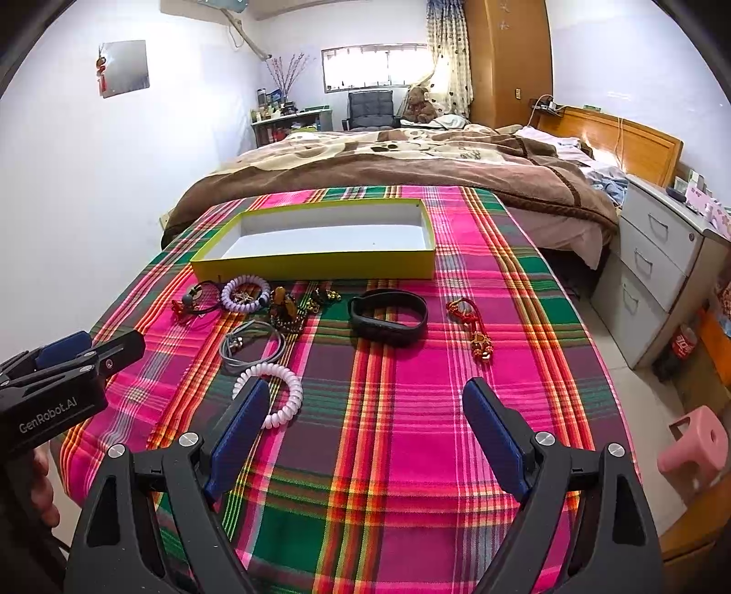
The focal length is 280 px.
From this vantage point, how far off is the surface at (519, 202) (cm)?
approximately 72.3 cm
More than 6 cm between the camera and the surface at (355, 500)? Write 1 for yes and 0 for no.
1
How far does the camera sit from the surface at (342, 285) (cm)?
approximately 28.1 cm
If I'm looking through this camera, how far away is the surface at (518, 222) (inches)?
approximately 29.6 in
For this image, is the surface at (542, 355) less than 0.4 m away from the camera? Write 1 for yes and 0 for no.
1
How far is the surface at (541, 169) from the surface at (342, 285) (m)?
approximately 1.002 m
